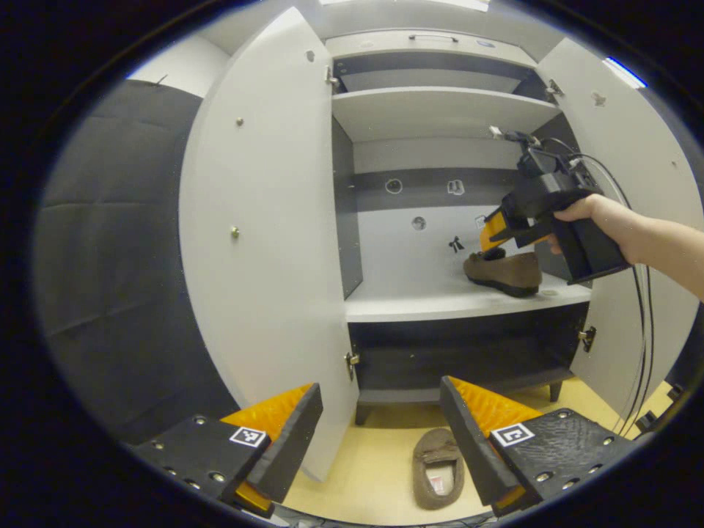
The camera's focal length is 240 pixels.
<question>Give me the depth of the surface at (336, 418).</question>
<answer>Its depth is about 10.6 in.</answer>
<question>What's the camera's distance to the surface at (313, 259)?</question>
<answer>10.2 in.</answer>
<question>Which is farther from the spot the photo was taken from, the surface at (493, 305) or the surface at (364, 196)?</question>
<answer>The surface at (364, 196) is deeper.</answer>
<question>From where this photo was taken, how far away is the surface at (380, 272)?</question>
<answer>The surface at (380, 272) sits about 24.0 in away.</answer>
